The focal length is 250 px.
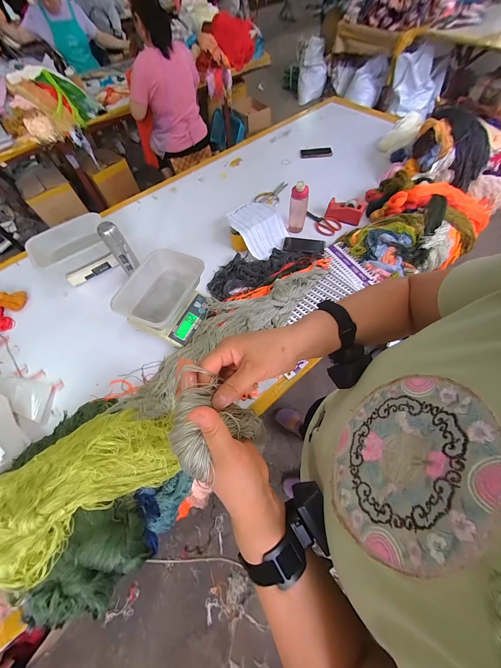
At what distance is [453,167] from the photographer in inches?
39.91

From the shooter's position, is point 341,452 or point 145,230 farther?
point 145,230

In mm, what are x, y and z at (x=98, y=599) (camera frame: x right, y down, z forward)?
(-285, 499, 465)

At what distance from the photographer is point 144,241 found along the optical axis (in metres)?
1.396

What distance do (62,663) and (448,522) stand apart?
58.92 inches

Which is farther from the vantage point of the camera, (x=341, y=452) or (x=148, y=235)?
(x=148, y=235)

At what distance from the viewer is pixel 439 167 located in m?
1.018

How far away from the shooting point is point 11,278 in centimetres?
103.0

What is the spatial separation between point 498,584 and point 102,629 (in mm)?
1473

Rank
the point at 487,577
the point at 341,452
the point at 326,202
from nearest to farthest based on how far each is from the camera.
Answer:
the point at 487,577, the point at 341,452, the point at 326,202

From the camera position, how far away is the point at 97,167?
2.074 m

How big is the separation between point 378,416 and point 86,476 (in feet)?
1.912

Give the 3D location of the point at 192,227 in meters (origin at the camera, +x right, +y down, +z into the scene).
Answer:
(-0.346, -0.635, 1.470)

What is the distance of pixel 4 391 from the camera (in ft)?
2.520

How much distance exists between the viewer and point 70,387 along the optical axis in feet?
2.561

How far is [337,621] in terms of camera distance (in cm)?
23.4

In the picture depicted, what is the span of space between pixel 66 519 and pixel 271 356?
563 mm

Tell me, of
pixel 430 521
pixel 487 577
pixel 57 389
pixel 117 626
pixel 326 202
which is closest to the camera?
pixel 487 577

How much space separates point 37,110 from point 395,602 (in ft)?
9.040

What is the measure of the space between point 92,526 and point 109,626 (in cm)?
93.9

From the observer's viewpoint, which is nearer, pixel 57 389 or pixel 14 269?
pixel 57 389

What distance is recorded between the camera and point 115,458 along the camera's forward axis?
0.549 metres

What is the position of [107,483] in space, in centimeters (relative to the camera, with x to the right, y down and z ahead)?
(-30.7, 32.0, 53.2)
